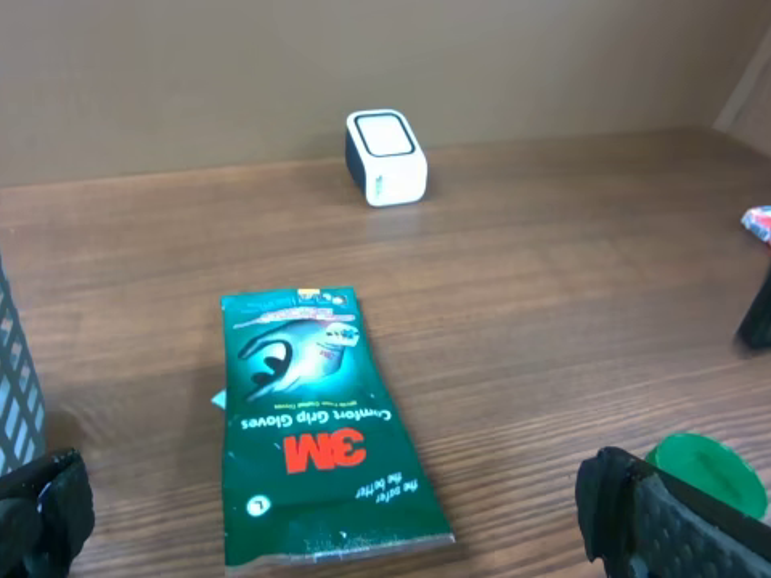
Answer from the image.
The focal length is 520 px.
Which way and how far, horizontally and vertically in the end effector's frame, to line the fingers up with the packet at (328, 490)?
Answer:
left 0.009 m, down 0.193 m
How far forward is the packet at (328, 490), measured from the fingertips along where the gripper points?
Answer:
0.176 m
